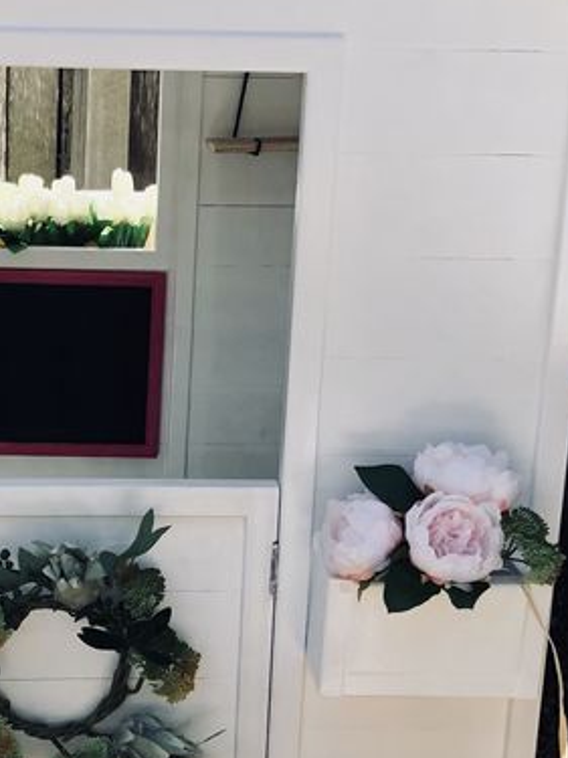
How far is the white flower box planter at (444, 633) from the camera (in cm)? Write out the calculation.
Opposite edges: (309, 636), (546, 642)
True span ~ 38.1 cm
Apparent span = sqrt((546 - 309)**2 + (642 - 636)**2) = 237 px
Focal length ~ 1600 px
Distance = focal length * true span / apparent span = 1600 * 38.1 / 237 = 257.2 cm
